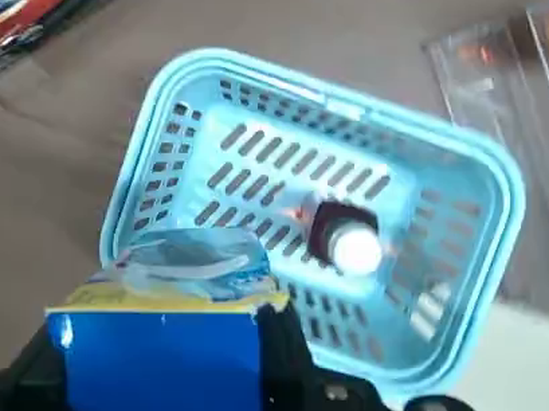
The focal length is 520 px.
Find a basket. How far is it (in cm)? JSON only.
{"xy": [238, 133], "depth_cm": 60.4}
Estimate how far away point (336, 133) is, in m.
0.557
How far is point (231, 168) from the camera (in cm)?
60.6
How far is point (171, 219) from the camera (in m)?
0.605
